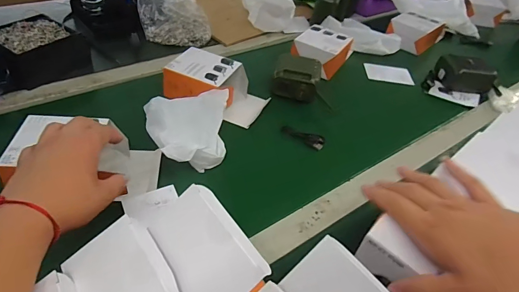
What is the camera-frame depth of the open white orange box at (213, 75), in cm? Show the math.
Edge pixels: (166, 65), (266, 105)
Actual size across the view: about 19.7 cm
Apparent size = sqrt((266 - 166)^2 + (105 - 65)^2) = 108 px
Focal length: about 350 px
Depth = focal length * actual size / apparent size = 350 * 19.7 / 108 = 63.8 cm
